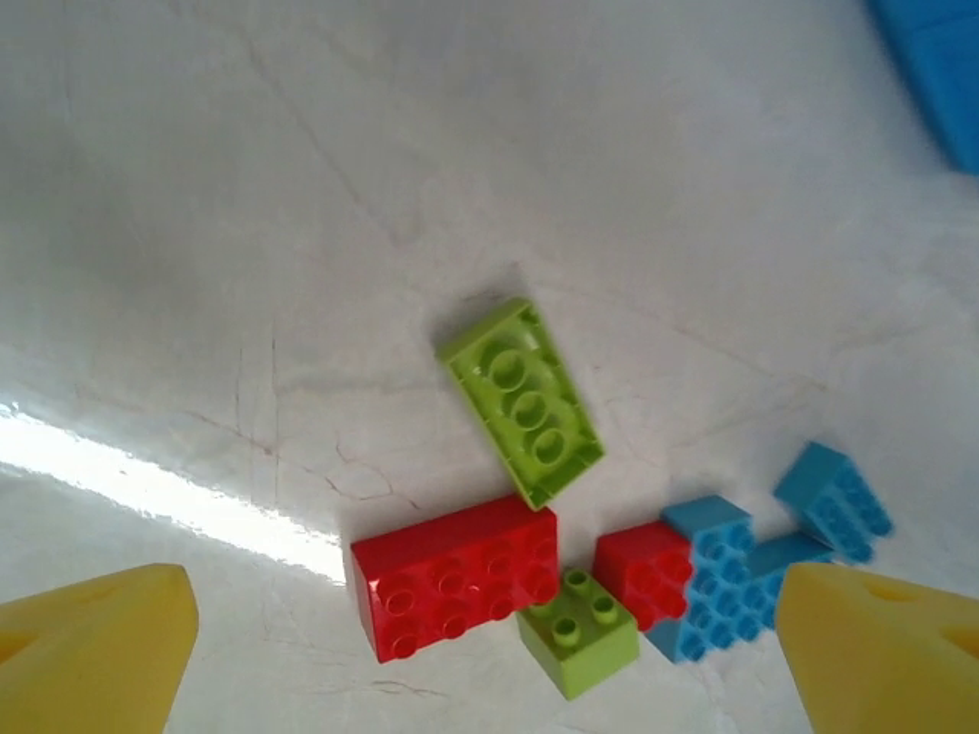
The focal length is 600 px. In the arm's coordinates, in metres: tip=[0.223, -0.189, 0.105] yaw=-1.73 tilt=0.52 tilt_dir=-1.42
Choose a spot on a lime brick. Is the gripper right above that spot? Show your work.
Lime brick: at (520, 401)
Going straight down, the gripper lands at: (329, 411)
Offset right in the picture ≈ 0.054 m
Offset up in the picture ≈ -0.002 m
Picture right, in the arm's axes = (cos(yaw), sin(yaw)) = (cos(-1.73), sin(-1.73)) = (-0.159, -0.987)
Picture up, in the arm's axes = (-sin(yaw), cos(yaw)) = (0.987, -0.159)
Move = offset right × picture right + offset up × picture up = 0.054 × (-0.159, -0.987) + (-0.002) × (0.987, -0.159) = (-0.011, -0.053) m
Goal = tip + move = (0.223, -0.189) + (-0.011, -0.053) = (0.212, -0.242) m
Length of the move = √((-0.011)² + (-0.053)²) = 0.054 m
Lined up (within 0.02 m)? 0.054 ≥ 0.02, so no
